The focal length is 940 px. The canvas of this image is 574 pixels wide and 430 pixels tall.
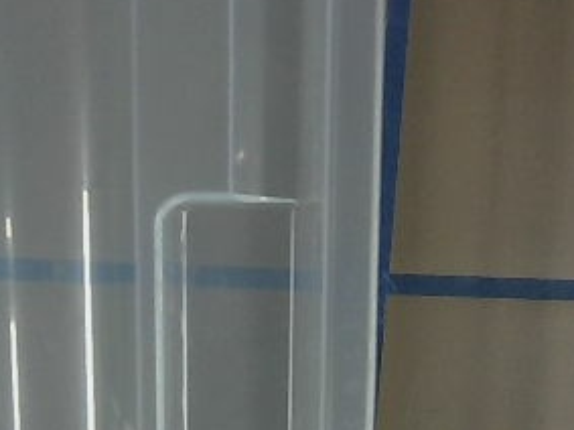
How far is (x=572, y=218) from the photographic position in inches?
17.86

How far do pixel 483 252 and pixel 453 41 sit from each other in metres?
0.097

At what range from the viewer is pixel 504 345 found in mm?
453

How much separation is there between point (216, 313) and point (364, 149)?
0.649 ft

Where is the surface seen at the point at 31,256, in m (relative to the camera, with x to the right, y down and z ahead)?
(-0.113, 0.018, 0.411)

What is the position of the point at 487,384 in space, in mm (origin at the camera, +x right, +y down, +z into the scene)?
(96, 81, 453)

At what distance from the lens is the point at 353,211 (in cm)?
23.9

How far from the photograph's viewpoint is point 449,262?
445mm

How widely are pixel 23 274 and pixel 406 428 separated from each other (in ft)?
0.635

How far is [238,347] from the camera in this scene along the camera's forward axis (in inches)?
16.51

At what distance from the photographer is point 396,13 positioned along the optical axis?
0.431 m

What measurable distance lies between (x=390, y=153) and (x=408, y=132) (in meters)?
0.012

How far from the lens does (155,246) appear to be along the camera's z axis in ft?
1.371

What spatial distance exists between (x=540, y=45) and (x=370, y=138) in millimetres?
234

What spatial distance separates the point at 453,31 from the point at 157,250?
0.164 metres

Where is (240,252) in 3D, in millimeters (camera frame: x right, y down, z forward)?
(-21, 17, 416)

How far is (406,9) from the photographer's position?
432mm

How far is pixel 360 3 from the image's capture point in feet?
0.767
